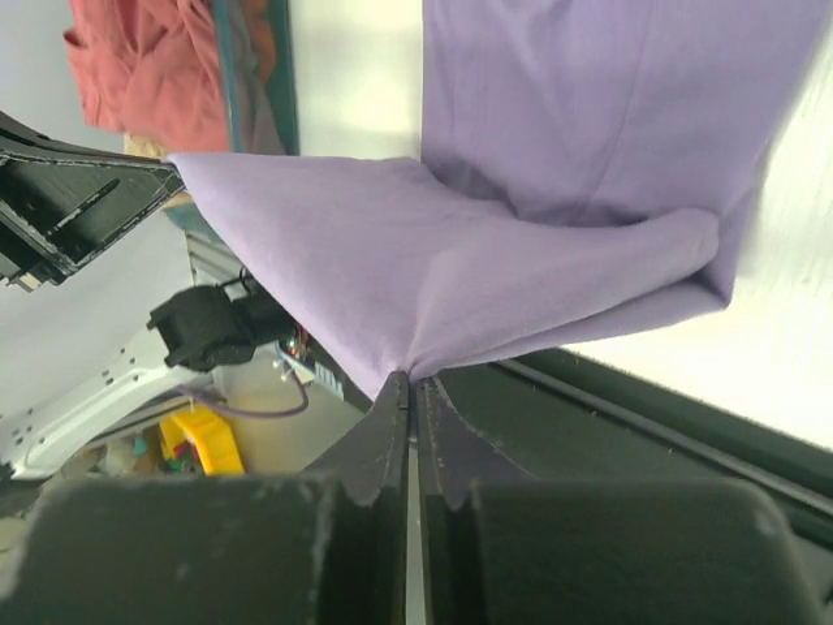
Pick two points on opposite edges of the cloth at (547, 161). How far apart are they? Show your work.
Real size ≈ 27.9 cm
Endpoints: (227, 240), (789, 102)
Size in the image = √((789 - 227)² + (240 - 102)²) = 579 px
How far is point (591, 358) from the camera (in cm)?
35.4
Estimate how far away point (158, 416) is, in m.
0.837
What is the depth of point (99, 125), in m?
0.544
